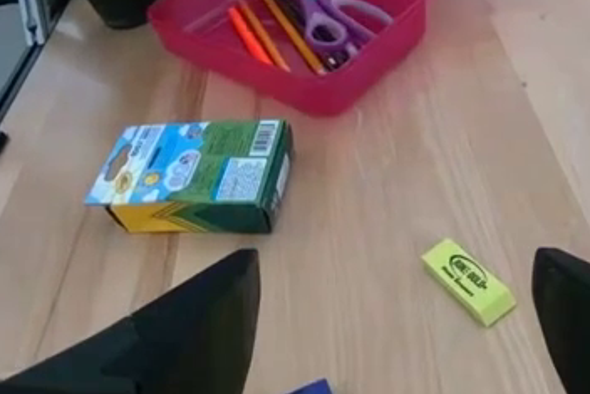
How far does the crayon box lie from the point of view of this shot? (in mm)
330 millimetres.

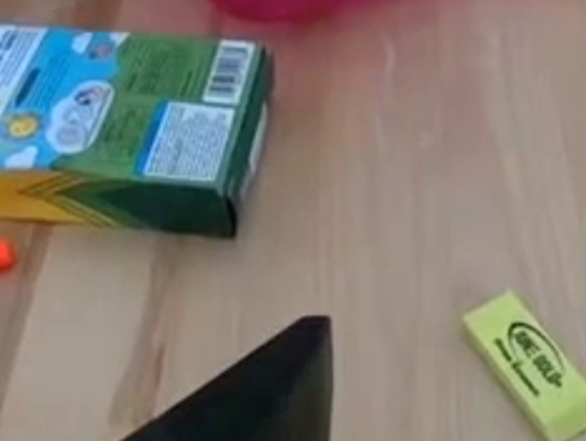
How far does the small yellow eraser lie from the point of view of this shot? (in mm)
250 millimetres.

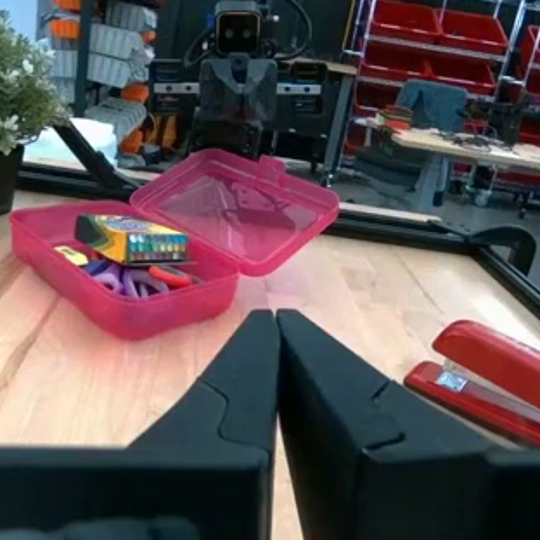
How far does the crayon box lie from the point of view of this shot? (in mm)
501 millimetres.

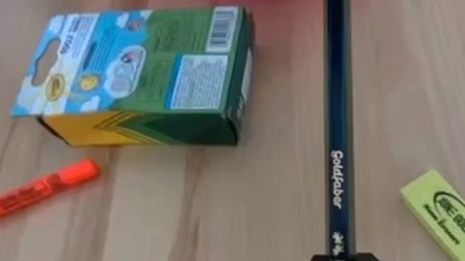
How far does the dark blue pencil lie from the point of view of this shot? (in mm)
112 millimetres.

